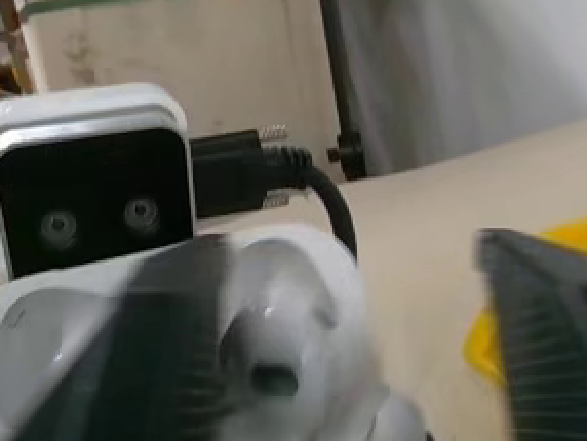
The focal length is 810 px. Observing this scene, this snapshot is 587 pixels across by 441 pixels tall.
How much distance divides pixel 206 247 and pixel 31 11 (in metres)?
0.998

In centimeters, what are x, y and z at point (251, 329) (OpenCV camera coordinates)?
(-0.5, 1.3, 9.7)

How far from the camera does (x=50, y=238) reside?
19.2 centimetres

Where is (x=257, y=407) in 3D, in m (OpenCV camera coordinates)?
(-0.004, 0.022, 0.094)

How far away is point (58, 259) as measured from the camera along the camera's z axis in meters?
0.194

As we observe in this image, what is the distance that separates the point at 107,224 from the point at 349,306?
0.109 m

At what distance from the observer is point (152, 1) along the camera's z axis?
104.5 cm

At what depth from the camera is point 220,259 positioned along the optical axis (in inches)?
3.36

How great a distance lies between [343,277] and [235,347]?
0.016 meters

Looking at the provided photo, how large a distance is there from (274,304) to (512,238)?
0.095 feet

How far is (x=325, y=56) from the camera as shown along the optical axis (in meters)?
1.158

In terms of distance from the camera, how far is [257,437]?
94mm

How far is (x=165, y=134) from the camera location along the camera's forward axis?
194 millimetres

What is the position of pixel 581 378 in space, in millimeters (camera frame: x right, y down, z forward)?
(25, 14, 71)

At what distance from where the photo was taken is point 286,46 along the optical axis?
1131mm

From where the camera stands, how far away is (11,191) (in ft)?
0.605
